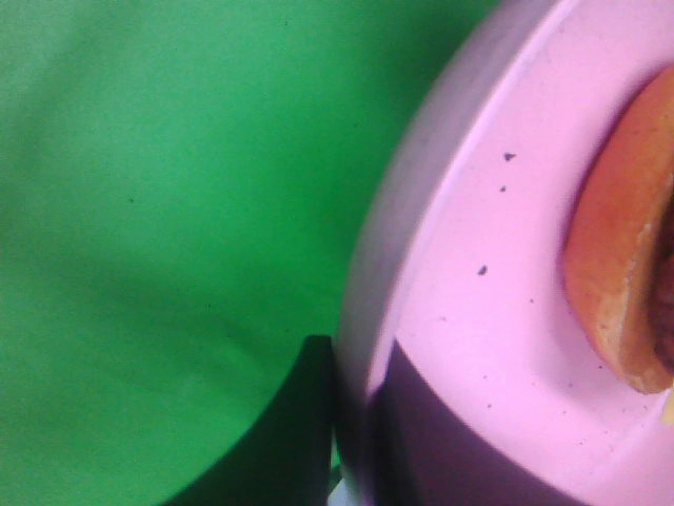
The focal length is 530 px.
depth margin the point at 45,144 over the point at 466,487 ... 9cm
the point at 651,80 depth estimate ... 14cm
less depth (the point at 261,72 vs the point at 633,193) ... the point at 633,193
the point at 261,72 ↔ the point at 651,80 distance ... 12cm
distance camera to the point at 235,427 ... 24cm
